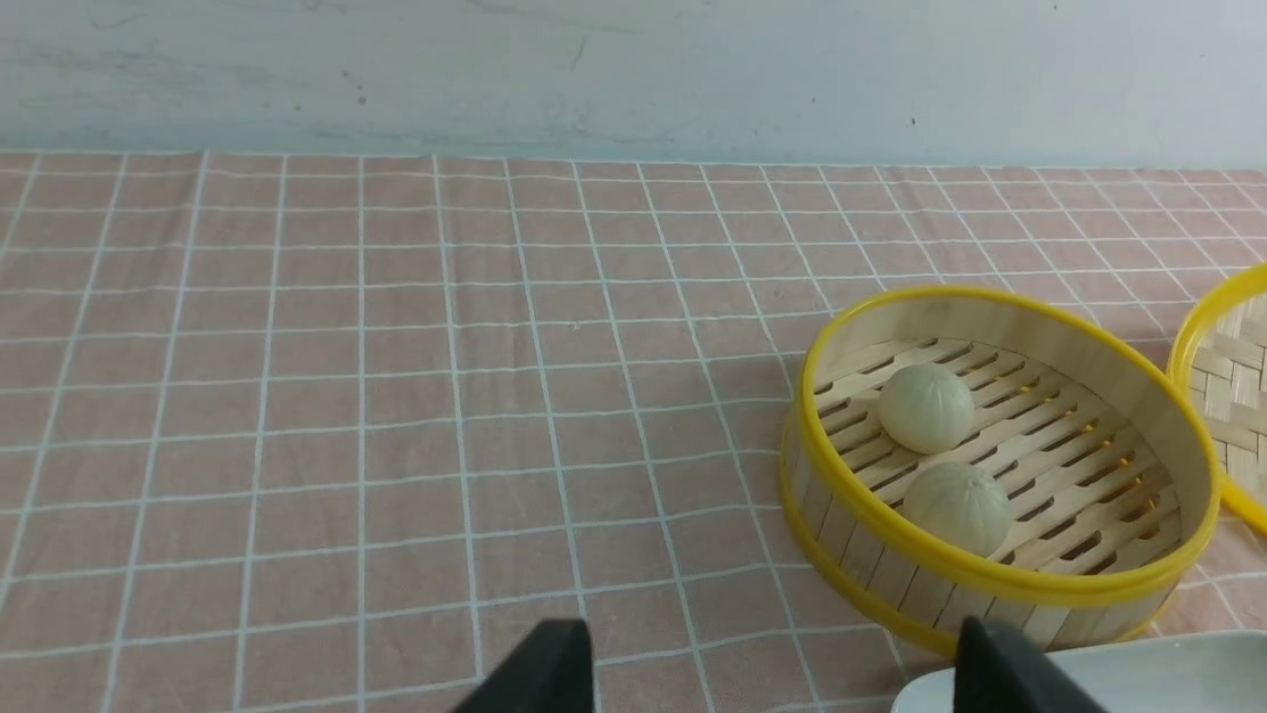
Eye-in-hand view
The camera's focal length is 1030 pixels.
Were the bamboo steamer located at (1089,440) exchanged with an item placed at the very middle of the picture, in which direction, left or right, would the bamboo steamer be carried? left
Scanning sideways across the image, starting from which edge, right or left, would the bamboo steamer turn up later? left
